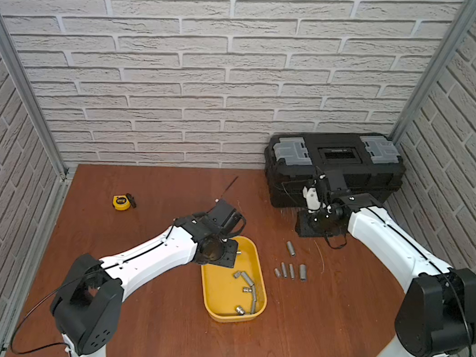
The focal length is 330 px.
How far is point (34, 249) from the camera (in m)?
1.071
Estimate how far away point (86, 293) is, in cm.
53.1
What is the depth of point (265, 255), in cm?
100.9
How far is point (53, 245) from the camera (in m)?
1.041
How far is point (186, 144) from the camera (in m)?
1.179
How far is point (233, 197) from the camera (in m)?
1.173
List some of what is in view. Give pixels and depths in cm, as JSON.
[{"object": "yellow tape measure", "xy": [121, 203], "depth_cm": 110.3}]
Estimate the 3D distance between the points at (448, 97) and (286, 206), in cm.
53.8
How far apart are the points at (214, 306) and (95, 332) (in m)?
0.473
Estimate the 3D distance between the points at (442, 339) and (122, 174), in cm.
104.2
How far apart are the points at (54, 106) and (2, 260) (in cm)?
49.7
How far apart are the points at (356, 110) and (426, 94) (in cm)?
19.1
